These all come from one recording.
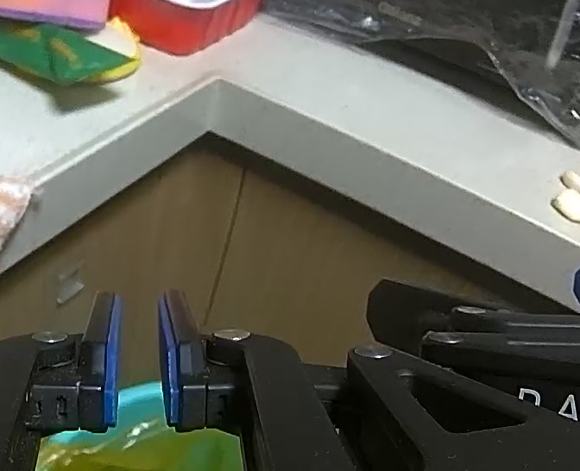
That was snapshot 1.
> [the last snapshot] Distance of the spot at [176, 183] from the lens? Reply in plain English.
Along the camera's viewing axis, the spot at [176, 183] is 55.8 cm out.
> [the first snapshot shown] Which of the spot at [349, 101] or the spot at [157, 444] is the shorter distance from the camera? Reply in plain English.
Between the spot at [157, 444] and the spot at [349, 101], the nearer to the camera turns out to be the spot at [349, 101].
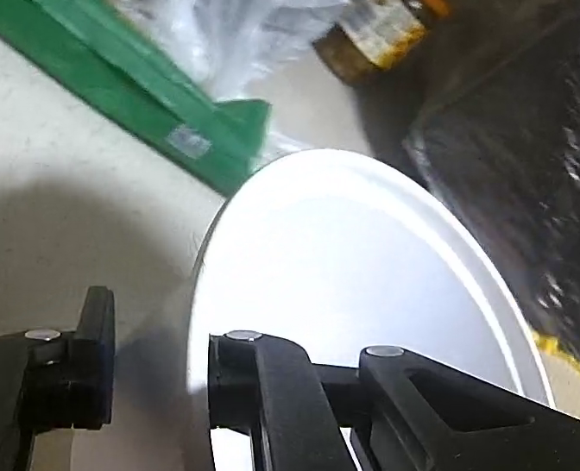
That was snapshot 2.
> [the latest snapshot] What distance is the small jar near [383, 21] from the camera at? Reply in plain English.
As far as I can tell, the small jar near [383, 21] is 51.8 cm from the camera.
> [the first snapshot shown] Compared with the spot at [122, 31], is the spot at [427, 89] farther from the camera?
Yep.
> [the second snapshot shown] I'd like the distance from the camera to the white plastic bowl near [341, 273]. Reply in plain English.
The distance from the camera to the white plastic bowl near [341, 273] comes out to 20.2 cm.
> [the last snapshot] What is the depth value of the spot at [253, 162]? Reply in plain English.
Looking through the camera, the spot at [253, 162] is about 32.6 cm away.
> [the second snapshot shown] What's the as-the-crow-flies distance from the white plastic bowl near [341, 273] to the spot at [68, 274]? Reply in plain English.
Straight-line distance, the white plastic bowl near [341, 273] to the spot at [68, 274]: 10.3 cm.
